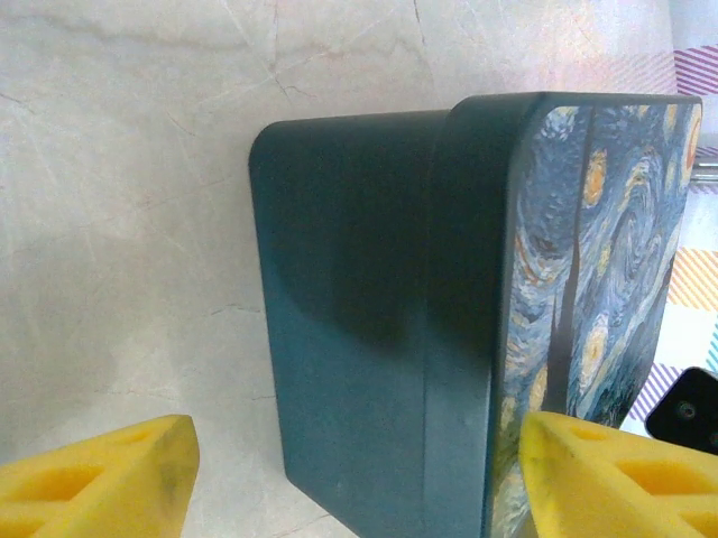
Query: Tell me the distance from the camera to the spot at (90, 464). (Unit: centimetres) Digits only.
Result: 7.0
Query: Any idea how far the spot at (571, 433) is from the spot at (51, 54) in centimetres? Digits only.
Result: 12.0
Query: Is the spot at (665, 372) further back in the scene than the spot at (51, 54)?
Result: yes
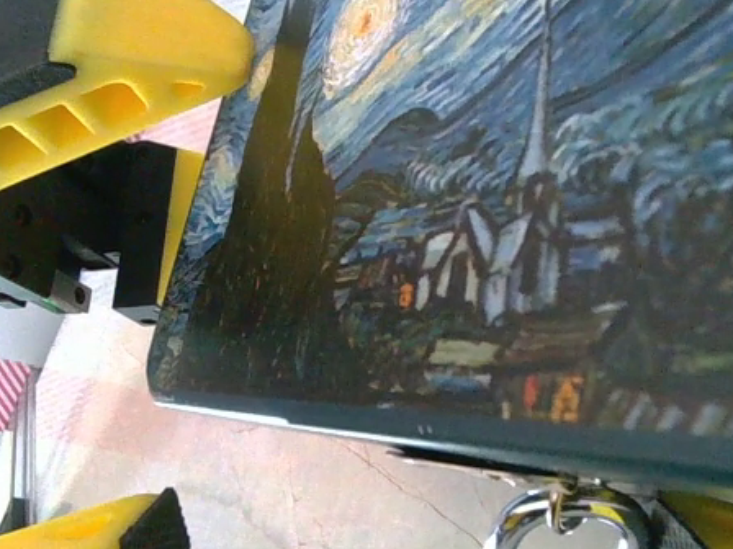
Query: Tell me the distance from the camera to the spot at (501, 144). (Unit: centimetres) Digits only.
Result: 6.3
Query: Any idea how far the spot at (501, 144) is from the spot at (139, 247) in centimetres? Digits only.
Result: 17.6
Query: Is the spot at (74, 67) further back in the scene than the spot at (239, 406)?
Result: yes
